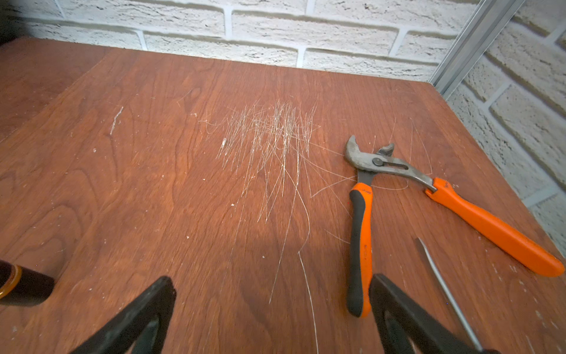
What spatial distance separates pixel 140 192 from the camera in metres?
0.19

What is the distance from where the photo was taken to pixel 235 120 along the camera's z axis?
0.830ft

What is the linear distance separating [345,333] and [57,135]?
1.103ft

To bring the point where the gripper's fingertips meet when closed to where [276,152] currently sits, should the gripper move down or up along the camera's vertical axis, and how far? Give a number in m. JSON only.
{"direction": "up", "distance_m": 0.074}

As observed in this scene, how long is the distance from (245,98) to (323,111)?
11.0 centimetres

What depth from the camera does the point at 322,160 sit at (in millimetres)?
222

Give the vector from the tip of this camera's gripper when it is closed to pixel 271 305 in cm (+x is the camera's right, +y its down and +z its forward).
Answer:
(-0.2, 3.7, 4.7)

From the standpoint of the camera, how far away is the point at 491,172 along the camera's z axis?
0.23 m

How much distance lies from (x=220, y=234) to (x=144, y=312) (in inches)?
3.86

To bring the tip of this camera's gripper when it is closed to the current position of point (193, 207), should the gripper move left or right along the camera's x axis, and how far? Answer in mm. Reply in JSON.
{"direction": "left", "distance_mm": 74}

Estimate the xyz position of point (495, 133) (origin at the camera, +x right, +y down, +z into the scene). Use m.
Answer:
(0.339, -0.058, 0.303)

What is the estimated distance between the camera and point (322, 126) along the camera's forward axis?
25.7cm

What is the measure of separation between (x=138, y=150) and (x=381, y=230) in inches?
10.18

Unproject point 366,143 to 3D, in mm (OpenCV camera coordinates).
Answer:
(113, -35, 244)

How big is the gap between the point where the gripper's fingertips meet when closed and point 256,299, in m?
0.06

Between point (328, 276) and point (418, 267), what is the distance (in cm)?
7.7

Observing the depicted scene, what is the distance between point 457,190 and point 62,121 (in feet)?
1.49

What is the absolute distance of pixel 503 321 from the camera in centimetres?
14.6

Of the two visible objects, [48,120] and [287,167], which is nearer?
[287,167]

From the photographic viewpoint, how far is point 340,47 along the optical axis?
367 millimetres

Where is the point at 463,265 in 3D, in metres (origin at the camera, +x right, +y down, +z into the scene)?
(0.161, 0.072, 0.168)

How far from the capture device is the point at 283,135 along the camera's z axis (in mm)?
241

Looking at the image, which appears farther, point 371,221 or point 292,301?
point 371,221

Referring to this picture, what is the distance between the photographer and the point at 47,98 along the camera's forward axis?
10.15 inches

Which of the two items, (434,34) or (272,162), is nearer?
(272,162)

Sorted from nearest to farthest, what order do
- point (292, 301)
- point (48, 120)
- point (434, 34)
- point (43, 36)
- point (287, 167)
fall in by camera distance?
point (292, 301) → point (287, 167) → point (48, 120) → point (434, 34) → point (43, 36)

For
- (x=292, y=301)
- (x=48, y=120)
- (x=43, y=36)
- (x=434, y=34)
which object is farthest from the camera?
(x=43, y=36)
